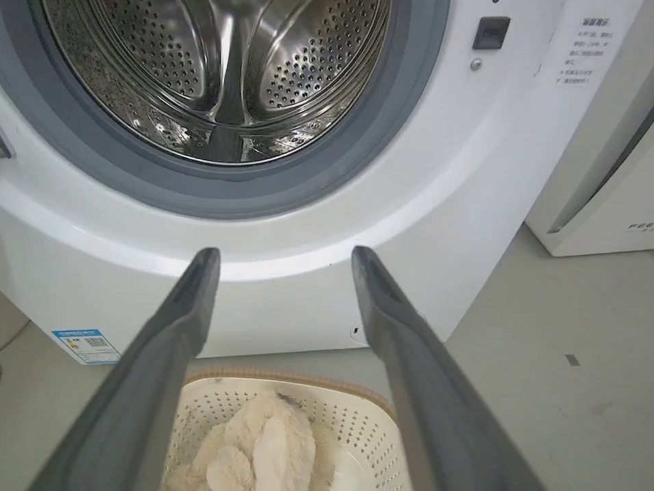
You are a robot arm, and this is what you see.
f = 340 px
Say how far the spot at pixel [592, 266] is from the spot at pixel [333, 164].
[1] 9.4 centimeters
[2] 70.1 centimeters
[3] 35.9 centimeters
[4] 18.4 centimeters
2
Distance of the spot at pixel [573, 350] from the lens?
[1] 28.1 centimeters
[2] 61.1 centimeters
2
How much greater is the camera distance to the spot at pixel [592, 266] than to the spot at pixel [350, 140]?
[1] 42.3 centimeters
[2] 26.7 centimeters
1
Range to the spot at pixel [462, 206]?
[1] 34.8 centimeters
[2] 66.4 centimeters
1
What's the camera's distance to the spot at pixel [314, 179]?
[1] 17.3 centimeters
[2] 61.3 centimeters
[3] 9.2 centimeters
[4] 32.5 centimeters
4
